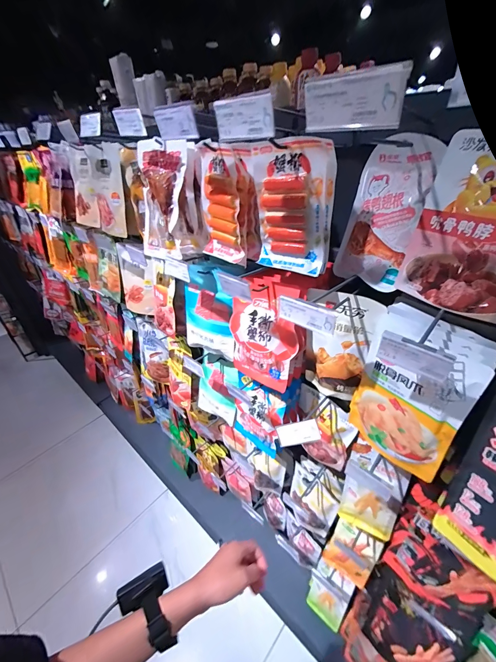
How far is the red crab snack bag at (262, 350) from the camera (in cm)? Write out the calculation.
Edges: (264, 303), (264, 385)
Actual span ≈ 20.0 cm
Span in pixels = 385 − 303 = 82 px
Focal length ≈ 280 px
Depth = focal length × actual span / span in pixels = 280 × 20.0 / 82 = 68.3 cm
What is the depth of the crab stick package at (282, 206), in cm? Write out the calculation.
Edges: (292, 136), (292, 271)
Actual span ≈ 24.9 cm
Span in pixels = 271 − 136 = 135 px
Depth = focal length × actual span / span in pixels = 280 × 24.9 / 135 = 51.6 cm
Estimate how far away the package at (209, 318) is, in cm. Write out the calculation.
Edges: (206, 263), (209, 350)
Actual span ≈ 23.4 cm
Span in pixels = √((209 − 206)² + (350 − 263)²) = 87 px
Depth = focal length × actual span / span in pixels = 280 × 23.4 / 87 = 75.3 cm
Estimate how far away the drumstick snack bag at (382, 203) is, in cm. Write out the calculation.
Edges: (415, 132), (361, 280)
Actual span ≈ 28.9 cm
Span in pixels = √((415 − 361)² + (280 − 132)²) = 158 px
Depth = focal length × actual span / span in pixels = 280 × 28.9 / 158 = 51.2 cm
